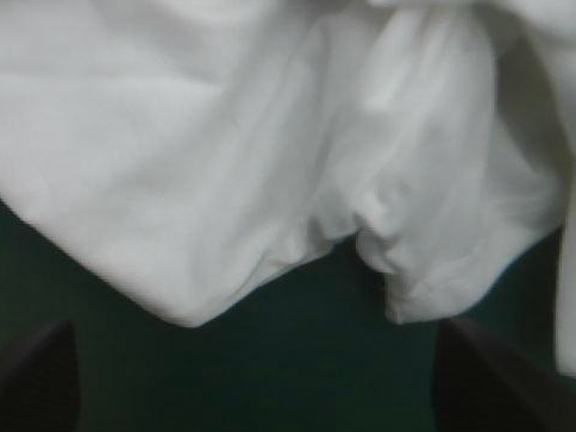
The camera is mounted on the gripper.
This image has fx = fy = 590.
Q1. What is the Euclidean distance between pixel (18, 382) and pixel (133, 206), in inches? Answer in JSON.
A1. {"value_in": 3.3}

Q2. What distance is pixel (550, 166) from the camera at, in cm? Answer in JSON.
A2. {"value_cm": 18.5}

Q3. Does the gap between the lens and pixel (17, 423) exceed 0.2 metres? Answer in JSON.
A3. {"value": false}

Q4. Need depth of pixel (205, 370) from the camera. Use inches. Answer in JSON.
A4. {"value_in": 7.5}

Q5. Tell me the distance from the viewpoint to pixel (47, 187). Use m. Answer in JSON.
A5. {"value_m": 0.161}

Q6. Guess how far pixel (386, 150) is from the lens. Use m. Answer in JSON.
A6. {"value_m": 0.147}

